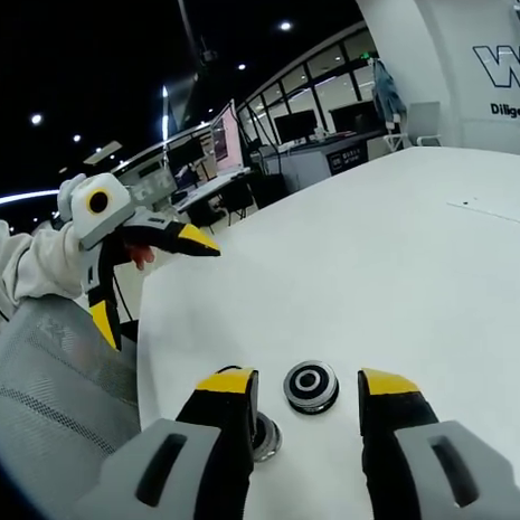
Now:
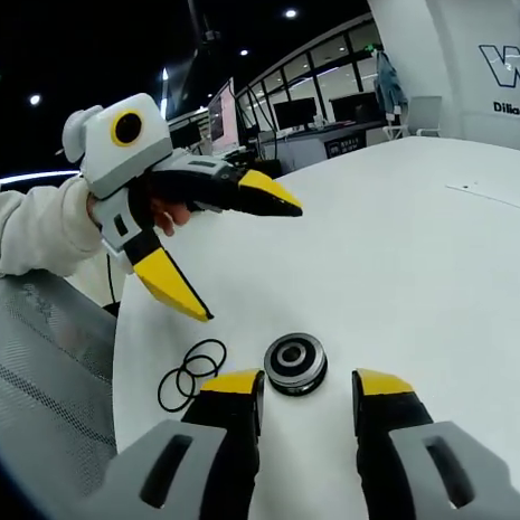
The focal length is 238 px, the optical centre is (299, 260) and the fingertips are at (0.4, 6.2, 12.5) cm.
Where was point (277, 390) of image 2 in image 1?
[295, 409]
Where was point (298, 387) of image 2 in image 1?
[313, 407]
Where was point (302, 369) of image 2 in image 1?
[317, 393]
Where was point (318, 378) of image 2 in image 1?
[331, 400]
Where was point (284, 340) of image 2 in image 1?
[301, 367]
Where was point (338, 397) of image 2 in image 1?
[347, 414]
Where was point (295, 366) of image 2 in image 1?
[311, 390]
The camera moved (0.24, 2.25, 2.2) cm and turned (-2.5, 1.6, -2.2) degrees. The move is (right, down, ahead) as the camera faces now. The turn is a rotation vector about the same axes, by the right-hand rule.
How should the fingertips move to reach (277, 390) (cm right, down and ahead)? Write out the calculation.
Match in image 1: (295, 409)
Lens distortion: too large to triangulate
Estimated depth ≈ 14.4 cm
Right of the camera ≈ -1.5 cm
Down from the camera ≈ 8.8 cm
From the fingertips = (right, down, depth) - fingertips = (-1.5, 8.8, 14.4) - (0.4, 6.2, 12.5) = (-1.9, 2.6, 1.9) cm
Is that point where the fingertips would close? no
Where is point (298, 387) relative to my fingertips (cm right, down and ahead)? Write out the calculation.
Match in image 1: (313, 407)
Lens distortion: too large to triangulate
Estimated depth ≈ 13.5 cm
Right of the camera ≈ -0.1 cm
Down from the camera ≈ 8.0 cm
From the fingertips = (right, down, depth) - fingertips = (-0.1, 8.0, 13.5) - (0.4, 6.2, 12.5) = (-0.5, 1.8, 1.0) cm
Is that point where the fingertips would close? maybe
